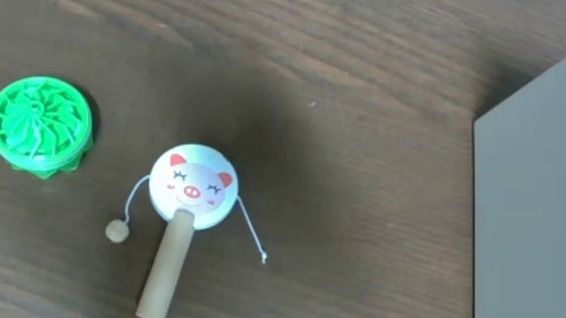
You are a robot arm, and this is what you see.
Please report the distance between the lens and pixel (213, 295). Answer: 0.265 metres
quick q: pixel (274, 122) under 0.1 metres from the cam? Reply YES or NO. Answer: NO
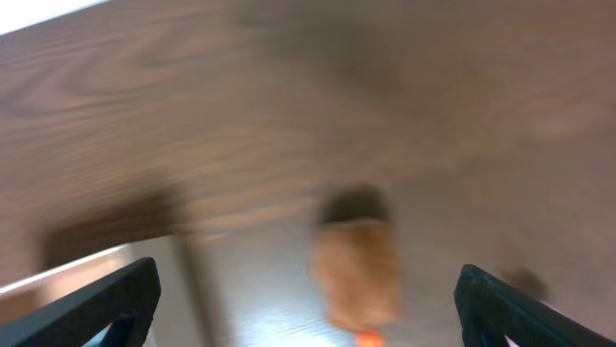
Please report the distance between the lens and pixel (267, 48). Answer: 0.390 metres
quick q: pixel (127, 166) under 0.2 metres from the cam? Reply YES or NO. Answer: NO
